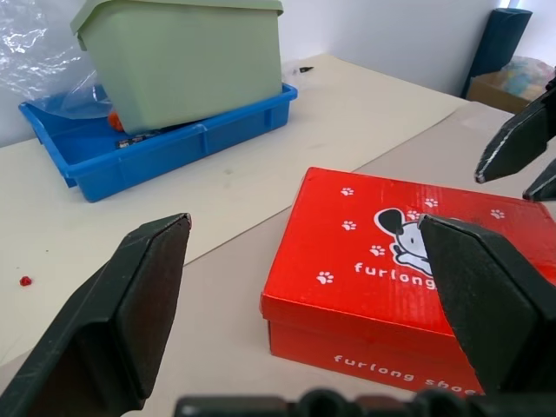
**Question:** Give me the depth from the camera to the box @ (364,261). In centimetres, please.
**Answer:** 23.7 cm

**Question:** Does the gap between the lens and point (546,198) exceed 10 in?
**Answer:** No

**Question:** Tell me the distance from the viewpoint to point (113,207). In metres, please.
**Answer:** 0.411 m

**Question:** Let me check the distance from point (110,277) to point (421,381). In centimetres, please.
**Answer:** 23.8 cm

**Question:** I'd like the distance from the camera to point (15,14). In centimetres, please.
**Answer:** 44.4 cm

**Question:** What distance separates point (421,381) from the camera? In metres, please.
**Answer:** 0.233 m

